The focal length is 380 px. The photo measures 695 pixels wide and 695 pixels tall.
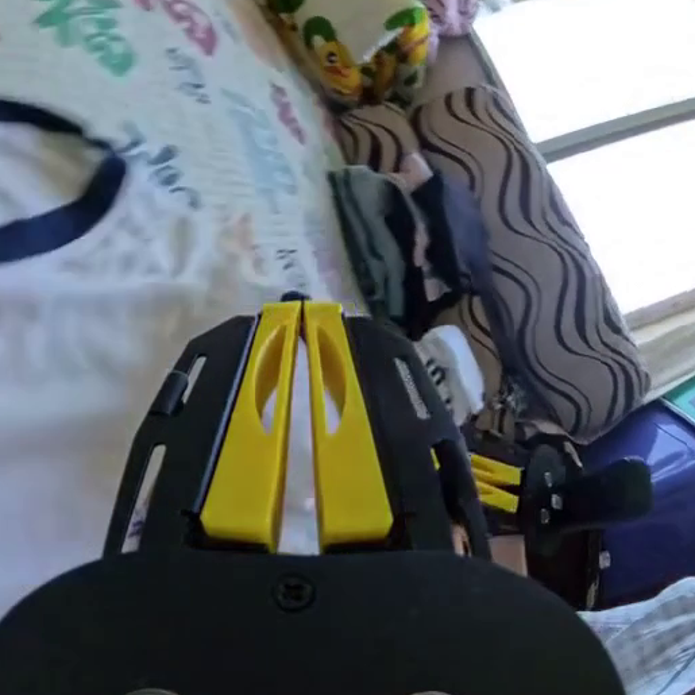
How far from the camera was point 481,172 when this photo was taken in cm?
99.1

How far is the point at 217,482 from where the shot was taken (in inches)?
2.73

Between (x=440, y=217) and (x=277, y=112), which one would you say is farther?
(x=440, y=217)

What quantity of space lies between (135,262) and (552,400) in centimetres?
115.3

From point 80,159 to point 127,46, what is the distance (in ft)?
0.524

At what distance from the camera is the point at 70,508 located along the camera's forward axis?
0.493 ft

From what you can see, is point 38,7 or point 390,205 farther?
point 390,205

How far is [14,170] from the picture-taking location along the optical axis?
14.2cm

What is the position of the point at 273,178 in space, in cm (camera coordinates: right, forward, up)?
(-9.8, 47.3, 22.8)

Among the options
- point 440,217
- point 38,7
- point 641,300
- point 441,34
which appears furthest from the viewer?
point 641,300

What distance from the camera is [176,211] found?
0.274 meters

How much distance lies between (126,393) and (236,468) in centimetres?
16.8

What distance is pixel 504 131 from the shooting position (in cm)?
98.1

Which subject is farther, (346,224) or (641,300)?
(641,300)

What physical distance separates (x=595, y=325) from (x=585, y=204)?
0.733 meters

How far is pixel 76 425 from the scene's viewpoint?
165 millimetres

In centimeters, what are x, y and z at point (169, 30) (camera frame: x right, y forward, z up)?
(-19.6, 30.0, 35.7)

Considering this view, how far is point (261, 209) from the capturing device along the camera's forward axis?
1.373 feet

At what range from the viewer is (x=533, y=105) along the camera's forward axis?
132.8 cm

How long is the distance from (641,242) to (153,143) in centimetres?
184.6

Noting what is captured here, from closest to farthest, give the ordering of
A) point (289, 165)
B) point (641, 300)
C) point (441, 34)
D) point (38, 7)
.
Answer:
point (38, 7), point (289, 165), point (441, 34), point (641, 300)

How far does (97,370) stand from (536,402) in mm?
1209

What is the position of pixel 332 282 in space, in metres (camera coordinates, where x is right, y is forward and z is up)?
(-0.023, 0.595, 0.102)
